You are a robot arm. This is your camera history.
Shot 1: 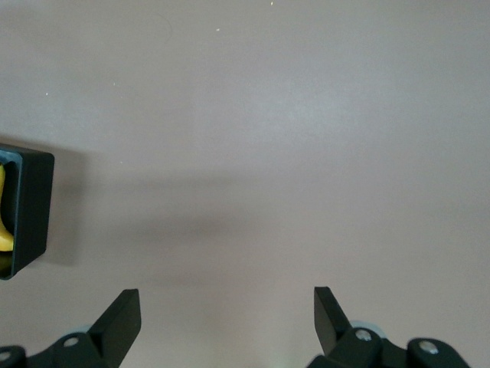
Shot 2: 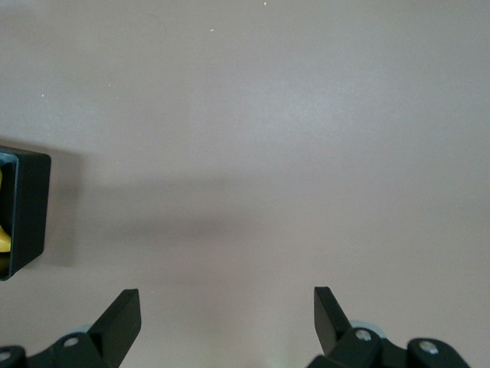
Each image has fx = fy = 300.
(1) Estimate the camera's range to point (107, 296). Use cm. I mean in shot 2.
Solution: 66.2 centimetres
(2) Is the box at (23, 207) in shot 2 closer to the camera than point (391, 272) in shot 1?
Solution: yep
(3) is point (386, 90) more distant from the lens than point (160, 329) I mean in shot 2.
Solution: nope
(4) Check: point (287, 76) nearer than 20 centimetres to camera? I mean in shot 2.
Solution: nope
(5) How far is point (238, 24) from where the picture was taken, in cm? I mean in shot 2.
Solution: 57.0 centimetres
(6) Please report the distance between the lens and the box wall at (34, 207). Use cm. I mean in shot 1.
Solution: 56.9 centimetres
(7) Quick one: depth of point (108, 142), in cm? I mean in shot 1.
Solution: 60.7 centimetres
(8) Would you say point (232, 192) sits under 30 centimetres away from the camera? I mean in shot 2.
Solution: nope
